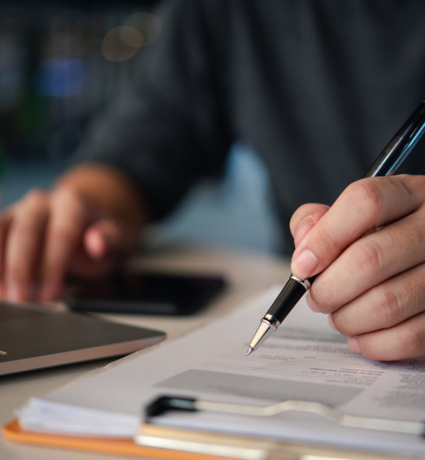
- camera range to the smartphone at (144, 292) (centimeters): 71
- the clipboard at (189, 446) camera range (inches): 18
